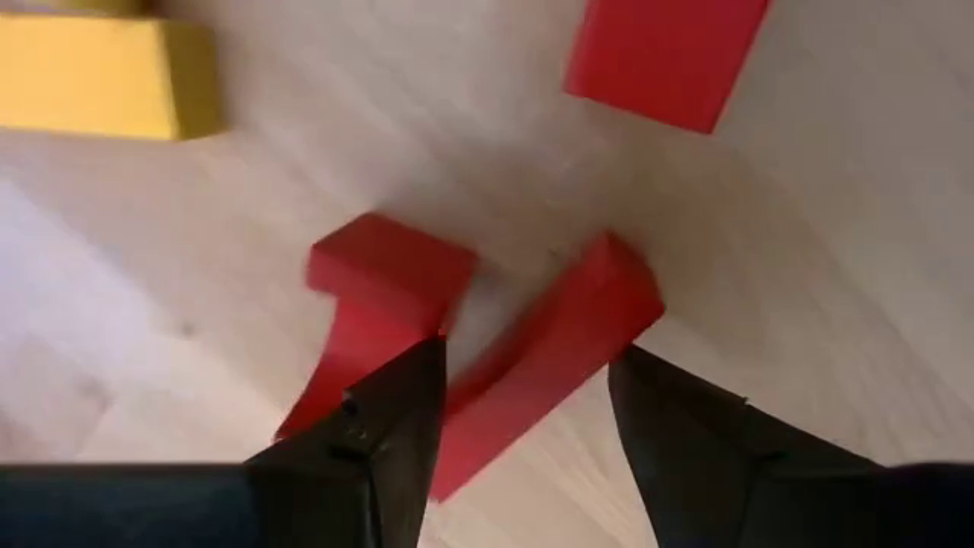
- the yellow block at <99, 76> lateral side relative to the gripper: Left.
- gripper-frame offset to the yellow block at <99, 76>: Left 95 mm / up 60 mm / forward 17 mm.
